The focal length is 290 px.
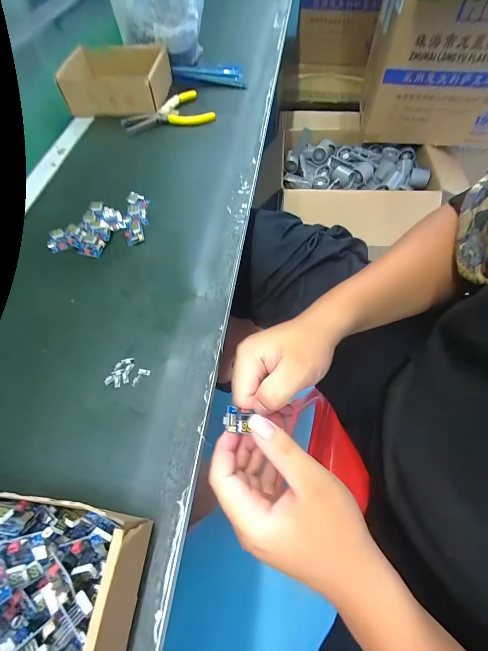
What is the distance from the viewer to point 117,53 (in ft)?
1.898

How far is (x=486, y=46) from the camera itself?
2.585ft

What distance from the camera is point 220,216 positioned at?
1.301 ft

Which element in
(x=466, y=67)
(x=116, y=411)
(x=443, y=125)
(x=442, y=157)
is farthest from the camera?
(x=442, y=157)

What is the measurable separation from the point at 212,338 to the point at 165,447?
110 mm

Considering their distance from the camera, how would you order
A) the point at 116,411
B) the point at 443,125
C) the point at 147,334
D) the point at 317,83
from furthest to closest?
1. the point at 317,83
2. the point at 443,125
3. the point at 147,334
4. the point at 116,411

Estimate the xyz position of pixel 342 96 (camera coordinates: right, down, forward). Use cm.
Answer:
(49.5, -115.2, 148.4)

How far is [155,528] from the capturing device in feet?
0.739

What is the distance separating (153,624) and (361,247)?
18.63 inches

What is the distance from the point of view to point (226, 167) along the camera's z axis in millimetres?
460

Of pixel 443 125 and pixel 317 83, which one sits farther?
pixel 317 83

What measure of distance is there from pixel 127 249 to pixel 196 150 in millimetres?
240

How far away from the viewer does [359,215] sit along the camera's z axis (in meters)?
1.021

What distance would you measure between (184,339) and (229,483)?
14.6cm

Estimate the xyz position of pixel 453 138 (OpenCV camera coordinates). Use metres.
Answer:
(0.717, -0.641, 1.009)

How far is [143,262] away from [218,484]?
0.260m

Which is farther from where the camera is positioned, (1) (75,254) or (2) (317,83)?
(2) (317,83)

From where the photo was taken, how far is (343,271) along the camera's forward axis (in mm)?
425

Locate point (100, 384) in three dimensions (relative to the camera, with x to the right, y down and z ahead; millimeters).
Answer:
(-138, 57, 282)

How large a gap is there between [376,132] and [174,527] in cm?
127.9

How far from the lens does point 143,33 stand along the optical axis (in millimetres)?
556

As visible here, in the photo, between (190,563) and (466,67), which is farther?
(190,563)

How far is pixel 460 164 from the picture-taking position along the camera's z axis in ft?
3.644
